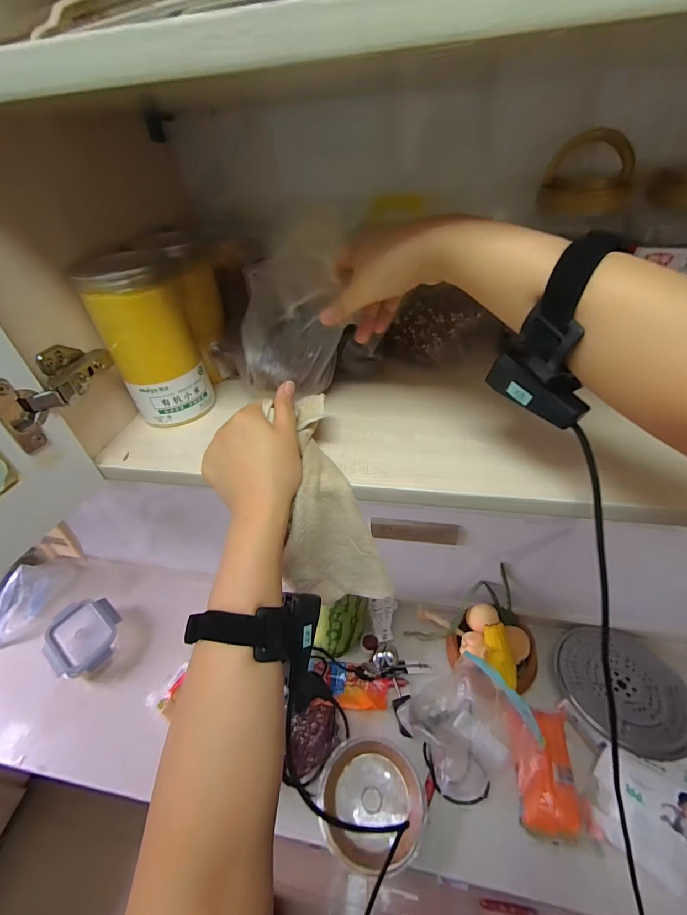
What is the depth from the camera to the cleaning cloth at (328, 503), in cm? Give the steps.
Edge pixels: (298, 400), (370, 600)
Real span parallel to the image plane ≈ 19.9 cm
Apparent span = √((370 - 298)² + (600 - 400)²) = 213 px
Focal length ≈ 380 px
Distance = focal length · real span / apparent span = 380 · 19.9 / 213 = 35.5 cm
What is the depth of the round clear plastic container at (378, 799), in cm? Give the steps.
Edge pixels: (371, 738), (371, 876)
Real span parallel to the image plane ≈ 26.2 cm
Apparent span = 876 - 738 = 138 px
Distance = focal length · real span / apparent span = 380 · 26.2 / 138 = 72.1 cm
